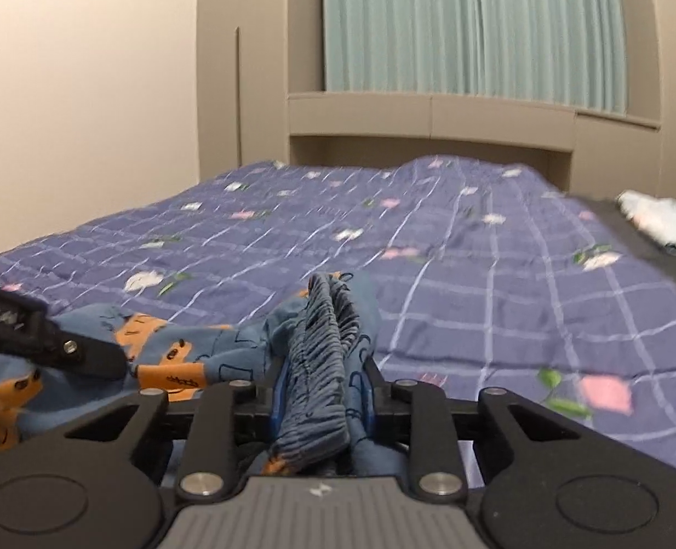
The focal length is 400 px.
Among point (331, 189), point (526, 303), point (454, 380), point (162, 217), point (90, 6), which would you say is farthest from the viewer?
point (90, 6)

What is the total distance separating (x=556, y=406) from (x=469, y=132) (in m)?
1.697

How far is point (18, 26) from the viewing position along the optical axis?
2.988 ft

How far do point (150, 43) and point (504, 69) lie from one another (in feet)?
6.027

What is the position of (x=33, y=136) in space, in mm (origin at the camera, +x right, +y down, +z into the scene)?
(-1122, -508, 1127)

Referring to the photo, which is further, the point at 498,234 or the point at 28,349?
the point at 498,234

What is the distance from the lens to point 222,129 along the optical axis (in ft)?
6.540

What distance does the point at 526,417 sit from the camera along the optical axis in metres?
0.080

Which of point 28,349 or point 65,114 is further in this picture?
point 65,114

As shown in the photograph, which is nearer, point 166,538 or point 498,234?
point 166,538

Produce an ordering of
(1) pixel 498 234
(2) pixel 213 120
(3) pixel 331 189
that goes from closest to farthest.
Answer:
1. (1) pixel 498 234
2. (3) pixel 331 189
3. (2) pixel 213 120

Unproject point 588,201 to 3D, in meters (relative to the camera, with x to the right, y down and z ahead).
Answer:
(0.760, -0.215, 1.050)

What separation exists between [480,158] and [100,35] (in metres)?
1.808

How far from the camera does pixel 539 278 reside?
392 millimetres

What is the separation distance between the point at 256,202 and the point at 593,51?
210.9cm

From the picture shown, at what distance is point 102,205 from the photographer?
4.942ft

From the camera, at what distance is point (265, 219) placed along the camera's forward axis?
2.184ft

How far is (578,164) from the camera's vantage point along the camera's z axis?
1557 millimetres

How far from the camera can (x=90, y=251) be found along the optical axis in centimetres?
51.2

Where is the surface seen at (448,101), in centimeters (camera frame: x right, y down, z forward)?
(49.9, -77.1, 165.5)

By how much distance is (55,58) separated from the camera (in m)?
1.122

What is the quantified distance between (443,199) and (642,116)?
169.5 cm

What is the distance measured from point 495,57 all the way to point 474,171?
4.149 ft
